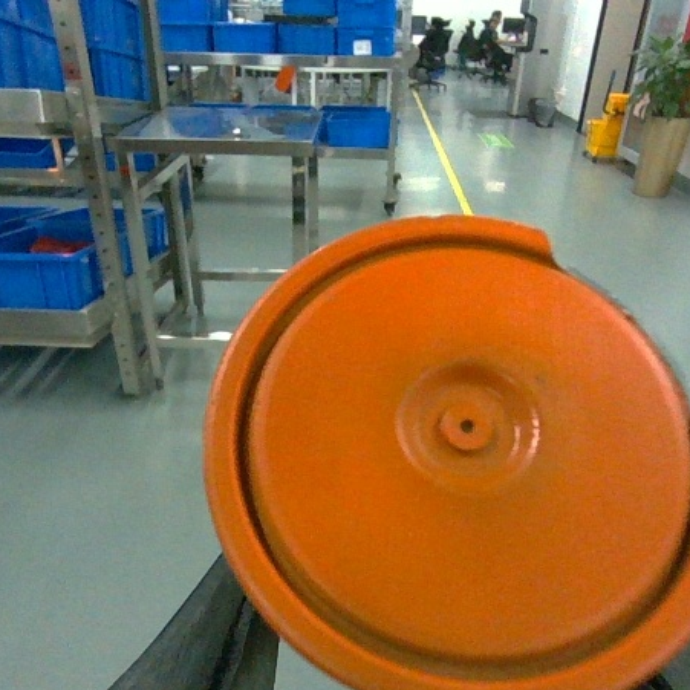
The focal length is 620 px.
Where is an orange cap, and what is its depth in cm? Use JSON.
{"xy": [438, 343], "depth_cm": 6.6}
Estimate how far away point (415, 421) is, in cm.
6.7
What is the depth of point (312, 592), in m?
0.07
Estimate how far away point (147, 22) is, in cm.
186.0
